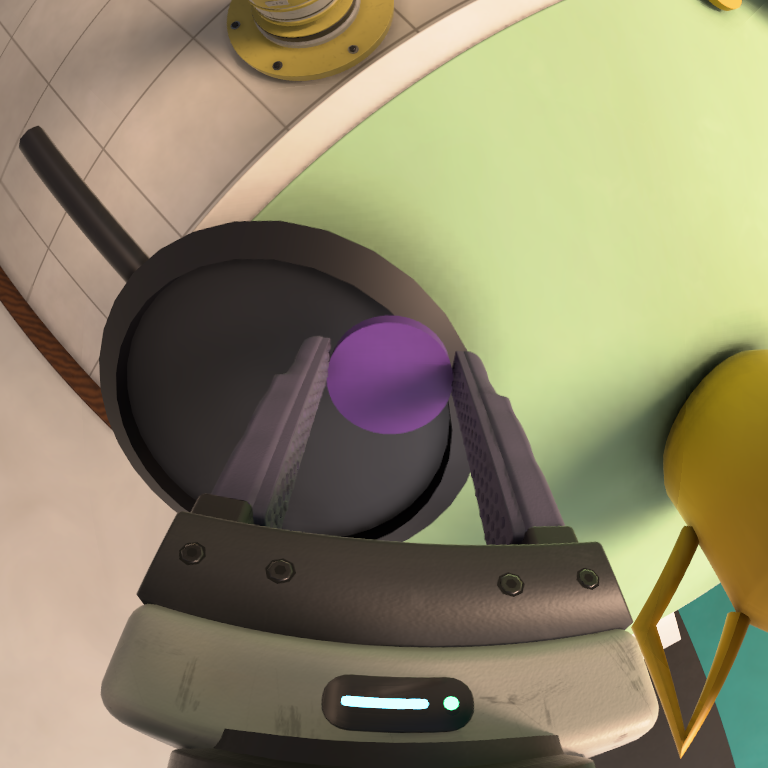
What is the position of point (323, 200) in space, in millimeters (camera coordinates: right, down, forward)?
(-39, -118, 226)

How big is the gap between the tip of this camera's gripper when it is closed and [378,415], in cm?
2.5

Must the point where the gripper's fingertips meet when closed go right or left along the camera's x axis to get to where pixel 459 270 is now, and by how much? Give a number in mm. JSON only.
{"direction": "right", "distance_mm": 47}

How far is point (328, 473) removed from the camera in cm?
27.8

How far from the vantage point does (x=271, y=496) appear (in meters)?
0.08

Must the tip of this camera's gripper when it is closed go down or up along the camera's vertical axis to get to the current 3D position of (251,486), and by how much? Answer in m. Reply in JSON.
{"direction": "down", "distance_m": 0.033}

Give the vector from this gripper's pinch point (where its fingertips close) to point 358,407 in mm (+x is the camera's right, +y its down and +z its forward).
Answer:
(-15, 20, 2)

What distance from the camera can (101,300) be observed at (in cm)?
101.7

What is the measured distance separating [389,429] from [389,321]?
51mm

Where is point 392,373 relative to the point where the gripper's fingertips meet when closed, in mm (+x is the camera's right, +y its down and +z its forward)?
(0, 6, -7)

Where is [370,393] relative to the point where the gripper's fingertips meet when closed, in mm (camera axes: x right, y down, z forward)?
(-9, 14, -2)

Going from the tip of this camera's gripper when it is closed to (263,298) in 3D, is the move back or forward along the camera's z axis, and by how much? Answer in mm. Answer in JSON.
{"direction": "forward", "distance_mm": 45}

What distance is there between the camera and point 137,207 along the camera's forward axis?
88.0 cm

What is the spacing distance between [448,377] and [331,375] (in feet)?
0.16

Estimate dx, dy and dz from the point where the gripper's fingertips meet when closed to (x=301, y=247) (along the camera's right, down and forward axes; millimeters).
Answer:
(-45, -60, 17)

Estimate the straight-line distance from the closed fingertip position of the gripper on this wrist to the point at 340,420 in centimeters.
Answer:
9.9

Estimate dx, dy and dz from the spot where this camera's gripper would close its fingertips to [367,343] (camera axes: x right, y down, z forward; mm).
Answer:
(-10, -6, -13)

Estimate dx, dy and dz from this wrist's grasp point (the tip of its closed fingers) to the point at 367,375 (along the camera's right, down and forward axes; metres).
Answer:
(-0.010, 0.006, -0.006)

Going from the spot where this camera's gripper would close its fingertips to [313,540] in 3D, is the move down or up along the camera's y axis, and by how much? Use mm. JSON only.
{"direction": "down", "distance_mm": 36}

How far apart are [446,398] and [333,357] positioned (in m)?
0.05
